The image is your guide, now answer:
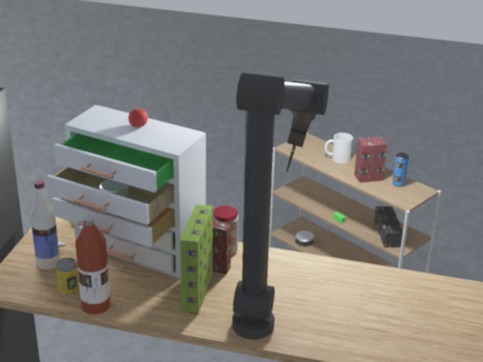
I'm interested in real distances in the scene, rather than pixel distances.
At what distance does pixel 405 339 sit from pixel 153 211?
2.677 feet

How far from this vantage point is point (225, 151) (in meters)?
5.148

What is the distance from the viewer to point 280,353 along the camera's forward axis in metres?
2.423

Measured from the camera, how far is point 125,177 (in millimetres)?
2494

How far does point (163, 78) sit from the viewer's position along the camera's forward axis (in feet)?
19.922

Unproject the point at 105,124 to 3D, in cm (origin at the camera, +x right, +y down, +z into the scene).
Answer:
(-41.9, -17.5, 265.1)

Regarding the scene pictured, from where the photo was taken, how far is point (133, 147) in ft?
8.382

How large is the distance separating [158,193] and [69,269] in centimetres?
35.2

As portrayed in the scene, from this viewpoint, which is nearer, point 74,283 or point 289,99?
point 289,99

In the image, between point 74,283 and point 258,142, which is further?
point 74,283

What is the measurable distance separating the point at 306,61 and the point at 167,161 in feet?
12.904

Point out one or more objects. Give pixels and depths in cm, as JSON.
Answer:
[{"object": "jar", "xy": [67, 275], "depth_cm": 258.9}, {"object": "bottle", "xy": [44, 229], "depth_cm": 266.4}]

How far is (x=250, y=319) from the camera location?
2462 millimetres

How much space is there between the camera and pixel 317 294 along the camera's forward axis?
8.718 ft

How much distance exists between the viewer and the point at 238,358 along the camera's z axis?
3.590 meters

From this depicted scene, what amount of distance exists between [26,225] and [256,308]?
7.546ft

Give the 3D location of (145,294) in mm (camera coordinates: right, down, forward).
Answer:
(-295, 348, 2639)

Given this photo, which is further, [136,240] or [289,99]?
[136,240]
